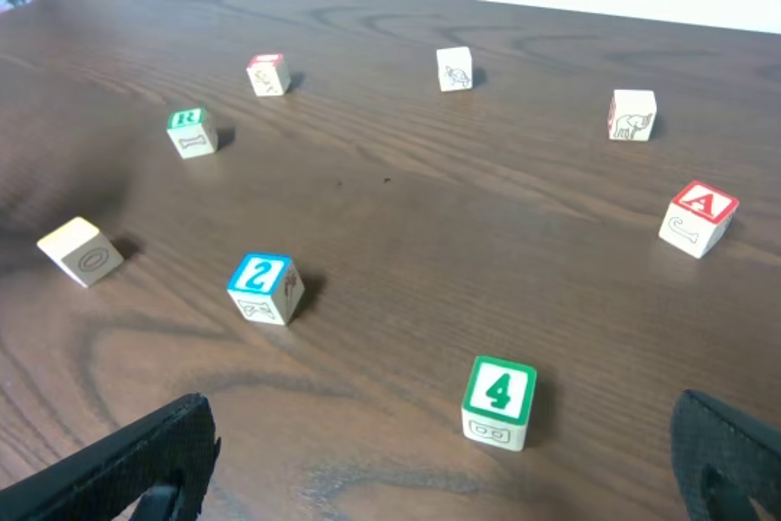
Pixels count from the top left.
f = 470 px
Q: What's the horizontal offset of the block at (502, 382) from the tool tip in this view?
A: Right by 0.030 m
Q: find the forward offset of the block at (502, 382) from the fingertips along the gripper's axis
A: 0.102 m
